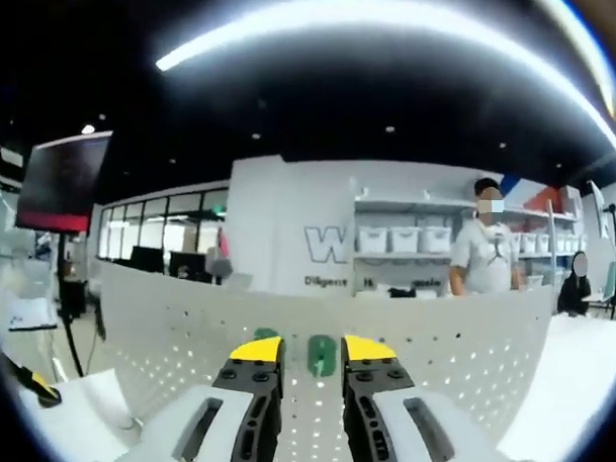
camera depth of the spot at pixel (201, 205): 12.4 feet
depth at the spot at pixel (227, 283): 8.7 feet
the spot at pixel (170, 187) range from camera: 12.6 feet
